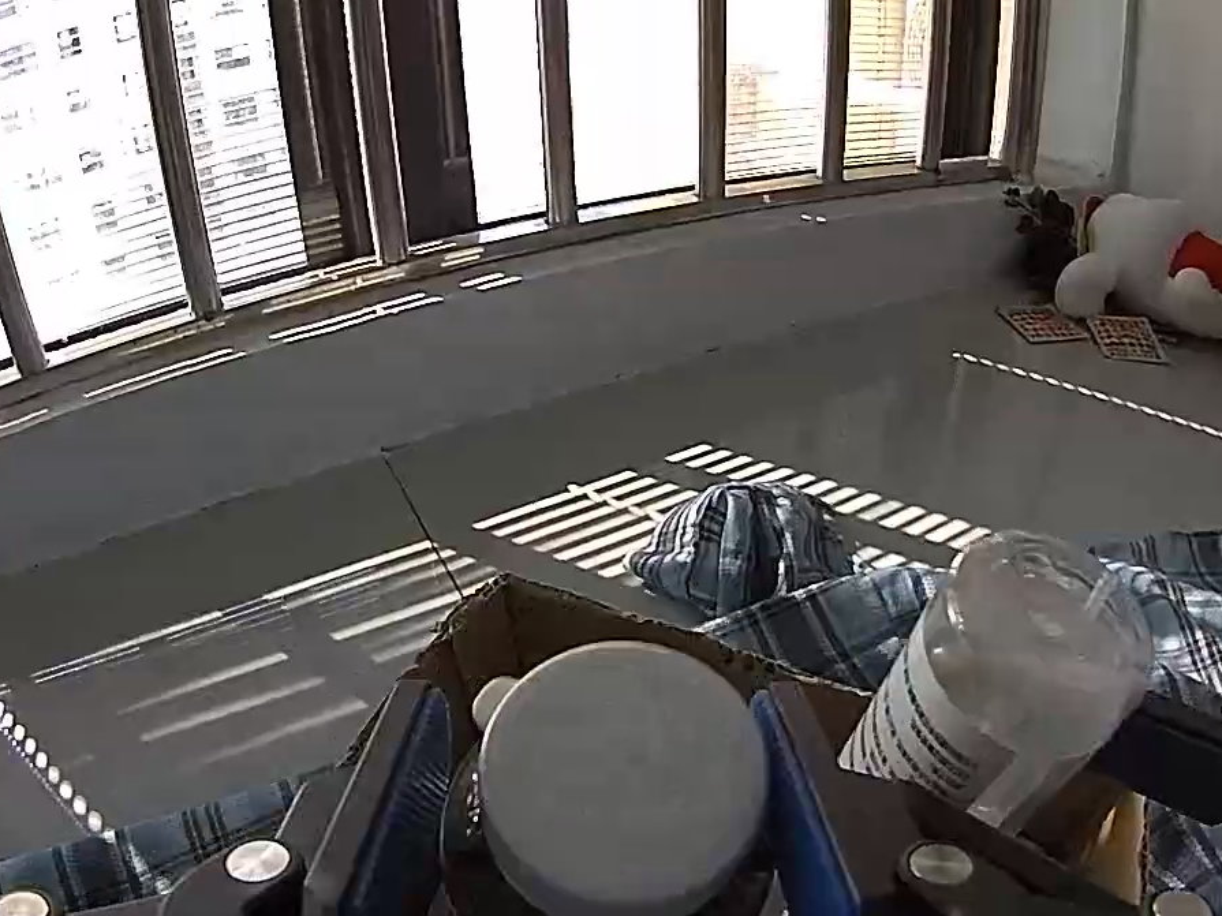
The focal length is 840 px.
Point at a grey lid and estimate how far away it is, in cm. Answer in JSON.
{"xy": [623, 799], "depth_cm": 9.8}
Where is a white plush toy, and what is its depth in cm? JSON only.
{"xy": [1153, 273], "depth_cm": 58.4}
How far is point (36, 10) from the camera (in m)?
0.318
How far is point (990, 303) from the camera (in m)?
0.652
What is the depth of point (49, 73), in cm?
34.1
